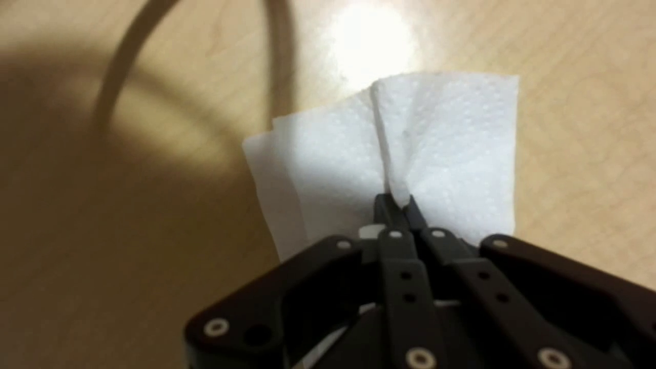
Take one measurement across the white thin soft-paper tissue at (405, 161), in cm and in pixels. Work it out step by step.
Actual span ≈ 12.1 cm
Edge pixels: (253, 174), (514, 153)
Apparent span = √((514 - 253)² + (174 - 153)²) = 262 px
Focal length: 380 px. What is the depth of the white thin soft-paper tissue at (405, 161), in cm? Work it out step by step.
Depth = focal length × actual span / apparent span = 380 × 12.1 / 262 = 17.5 cm
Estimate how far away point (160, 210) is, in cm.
18.6
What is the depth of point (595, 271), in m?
0.106
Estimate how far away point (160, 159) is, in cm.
18.6
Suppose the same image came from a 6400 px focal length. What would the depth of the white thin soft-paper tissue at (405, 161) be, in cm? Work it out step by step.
Depth = focal length × actual span / apparent span = 6400 × 12.1 / 262 = 295.6 cm
